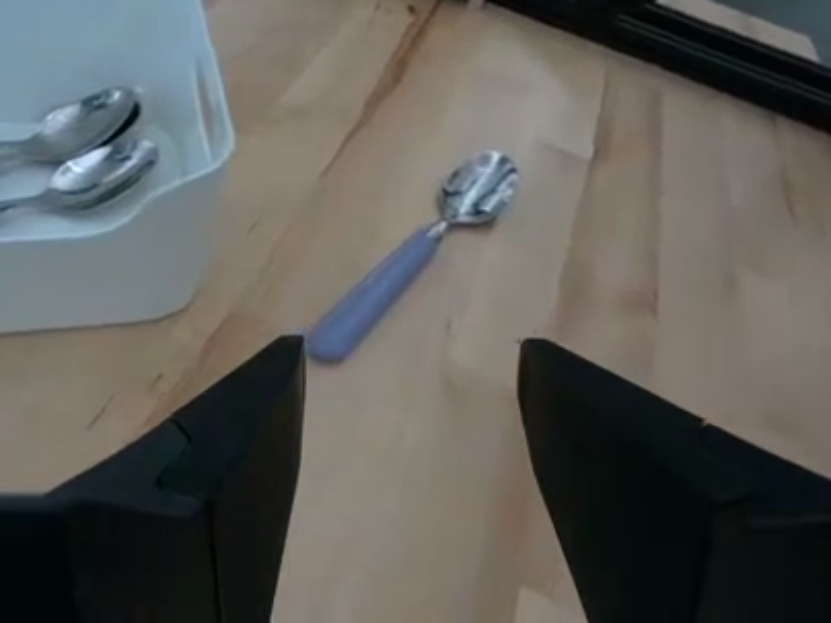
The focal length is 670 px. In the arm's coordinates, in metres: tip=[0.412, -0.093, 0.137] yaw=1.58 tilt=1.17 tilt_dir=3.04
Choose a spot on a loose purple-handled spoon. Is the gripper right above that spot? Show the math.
Loose purple-handled spoon: at (408, 264)
Spot straight below the gripper: below the image
Error right in the image ≈ 0.044 m
Error up in the image ≈ 0.160 m
Image right, in the arm's axes = (cos(yaw), sin(yaw)) = (cos(1.58), sin(1.58)) = (-0.009, 1.000)
Image up, in the arm's axes = (-sin(yaw), cos(yaw)) = (-1.000, -0.009)
Move = error right × image right + error up × image up = 0.044 × (-0.009, 1.000) + 0.160 × (-1.000, -0.009) = (-0.160, 0.043) m
New position = tip + move = (0.412, -0.093) + (-0.160, 0.043) = (0.252, -0.050) m
Distance to move = √((-0.160)² + 0.043²) = 0.166 m
Lined up (within 0.02 m)? 0.166 ≥ 0.02, so no
